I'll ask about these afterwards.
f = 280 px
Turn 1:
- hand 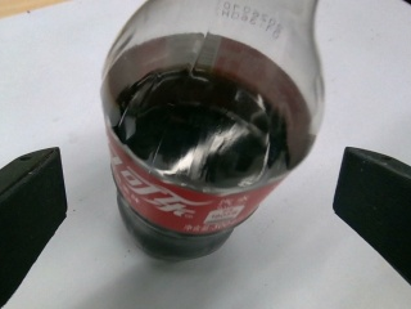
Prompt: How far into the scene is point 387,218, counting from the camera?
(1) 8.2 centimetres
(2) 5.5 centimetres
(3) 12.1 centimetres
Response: 1

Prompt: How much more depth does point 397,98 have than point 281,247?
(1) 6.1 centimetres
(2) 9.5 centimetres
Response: 2

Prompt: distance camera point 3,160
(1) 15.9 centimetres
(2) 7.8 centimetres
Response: 1

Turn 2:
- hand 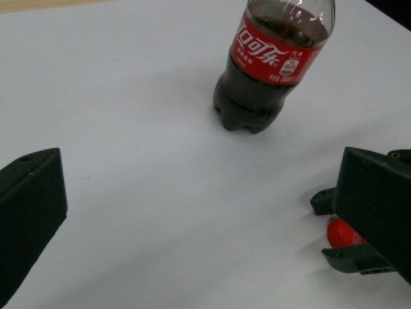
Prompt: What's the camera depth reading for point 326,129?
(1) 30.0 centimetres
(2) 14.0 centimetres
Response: 1

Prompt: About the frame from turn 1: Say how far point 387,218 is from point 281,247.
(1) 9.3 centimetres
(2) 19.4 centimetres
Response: 1

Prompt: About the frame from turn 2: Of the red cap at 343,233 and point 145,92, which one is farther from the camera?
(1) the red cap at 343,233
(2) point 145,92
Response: 2

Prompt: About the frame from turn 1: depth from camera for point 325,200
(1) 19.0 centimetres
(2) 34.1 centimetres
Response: 1

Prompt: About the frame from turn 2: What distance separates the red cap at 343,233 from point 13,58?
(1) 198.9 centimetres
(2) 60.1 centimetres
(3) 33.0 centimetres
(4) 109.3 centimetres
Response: 3

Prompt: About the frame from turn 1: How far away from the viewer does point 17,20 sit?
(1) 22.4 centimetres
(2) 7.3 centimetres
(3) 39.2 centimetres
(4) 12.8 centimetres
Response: 1

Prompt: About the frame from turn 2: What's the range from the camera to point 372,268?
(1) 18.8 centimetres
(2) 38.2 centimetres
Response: 1

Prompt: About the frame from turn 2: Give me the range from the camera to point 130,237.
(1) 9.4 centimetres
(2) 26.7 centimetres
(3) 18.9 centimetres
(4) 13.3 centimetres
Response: 3

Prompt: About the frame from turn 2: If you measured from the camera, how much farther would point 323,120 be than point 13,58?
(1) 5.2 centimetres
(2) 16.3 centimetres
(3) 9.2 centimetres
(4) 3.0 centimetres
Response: 1

